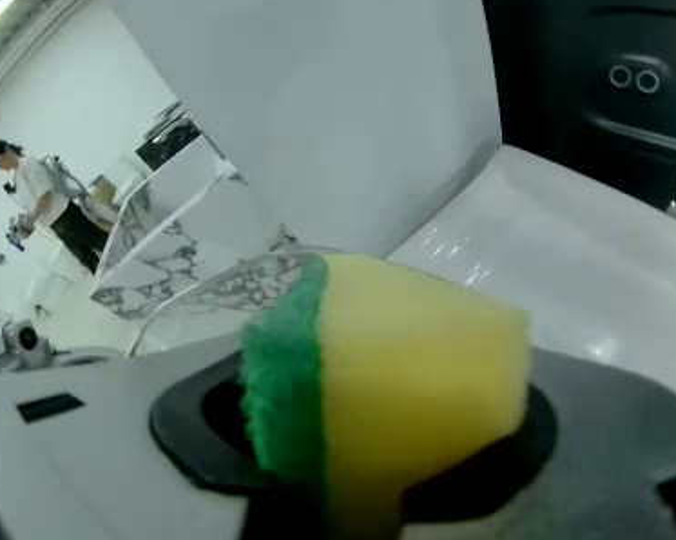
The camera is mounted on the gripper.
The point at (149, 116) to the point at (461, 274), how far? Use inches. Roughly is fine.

It comes to 151 inches.

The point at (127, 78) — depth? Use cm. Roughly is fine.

Somewhere near 222 centimetres.

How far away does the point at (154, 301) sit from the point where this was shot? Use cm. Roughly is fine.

Depth: 54 centimetres.

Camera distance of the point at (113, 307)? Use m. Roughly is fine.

Around 0.50 metres.

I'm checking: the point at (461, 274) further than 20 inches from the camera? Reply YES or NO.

NO

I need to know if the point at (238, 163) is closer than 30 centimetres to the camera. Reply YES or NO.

YES

